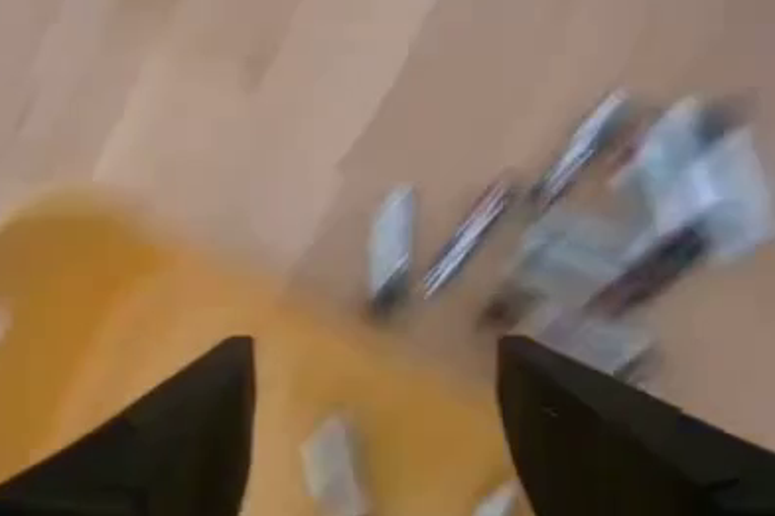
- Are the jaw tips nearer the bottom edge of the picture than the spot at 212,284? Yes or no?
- yes
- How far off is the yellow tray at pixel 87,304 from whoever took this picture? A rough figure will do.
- 9 inches
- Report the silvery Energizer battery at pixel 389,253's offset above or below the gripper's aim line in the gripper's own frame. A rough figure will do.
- 1 inch down
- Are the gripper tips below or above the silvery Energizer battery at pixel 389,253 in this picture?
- below
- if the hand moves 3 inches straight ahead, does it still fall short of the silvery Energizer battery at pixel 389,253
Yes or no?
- yes
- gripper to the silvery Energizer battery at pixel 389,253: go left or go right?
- right
